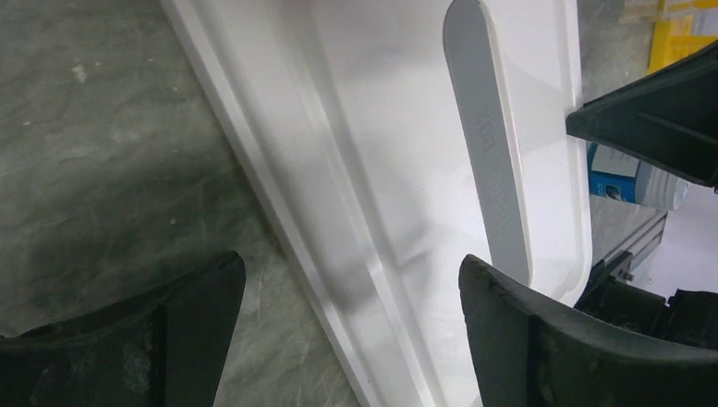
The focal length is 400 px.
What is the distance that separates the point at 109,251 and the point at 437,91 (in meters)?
0.149

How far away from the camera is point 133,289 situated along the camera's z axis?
13.0 cm

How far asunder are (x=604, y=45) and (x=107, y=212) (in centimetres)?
37.2

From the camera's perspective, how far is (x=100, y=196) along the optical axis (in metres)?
0.118

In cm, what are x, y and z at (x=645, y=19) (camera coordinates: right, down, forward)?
(26.9, -17.2, 36.9)

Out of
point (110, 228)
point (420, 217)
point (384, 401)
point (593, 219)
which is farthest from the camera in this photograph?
point (593, 219)

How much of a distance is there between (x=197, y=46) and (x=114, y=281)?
0.255ft

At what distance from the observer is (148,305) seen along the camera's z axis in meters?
0.091

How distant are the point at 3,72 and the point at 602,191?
405 mm

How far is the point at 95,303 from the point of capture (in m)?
0.123

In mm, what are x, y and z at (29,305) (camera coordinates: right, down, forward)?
(-93, 29, 112)

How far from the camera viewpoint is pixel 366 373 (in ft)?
0.679

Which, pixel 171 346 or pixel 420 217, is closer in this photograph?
pixel 171 346

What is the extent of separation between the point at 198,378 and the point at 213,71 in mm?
93

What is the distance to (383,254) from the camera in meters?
0.190

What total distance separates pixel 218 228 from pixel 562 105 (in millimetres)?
211

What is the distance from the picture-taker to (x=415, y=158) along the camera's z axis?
19.0cm

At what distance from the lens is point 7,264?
0.107 m

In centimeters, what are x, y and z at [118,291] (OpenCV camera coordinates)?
(-7.7, 2.8, 12.7)

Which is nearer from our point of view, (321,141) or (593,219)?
(321,141)

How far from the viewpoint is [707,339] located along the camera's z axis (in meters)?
0.368

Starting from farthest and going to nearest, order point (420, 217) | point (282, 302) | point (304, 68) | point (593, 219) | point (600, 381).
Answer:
point (593, 219) → point (420, 217) → point (282, 302) → point (304, 68) → point (600, 381)

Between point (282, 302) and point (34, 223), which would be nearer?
point (34, 223)
